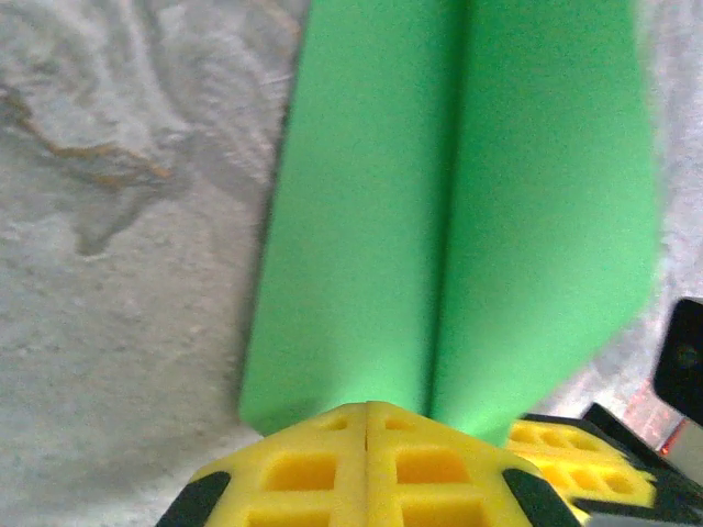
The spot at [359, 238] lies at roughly 8.8 cm from the camera.
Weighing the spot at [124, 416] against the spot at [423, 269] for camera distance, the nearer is the spot at [124, 416].
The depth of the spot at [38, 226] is 5.7 cm.
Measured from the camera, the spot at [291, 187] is 7.7 cm away.
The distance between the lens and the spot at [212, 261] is 7.4 cm.
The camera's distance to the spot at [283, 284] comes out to 8.2 cm.
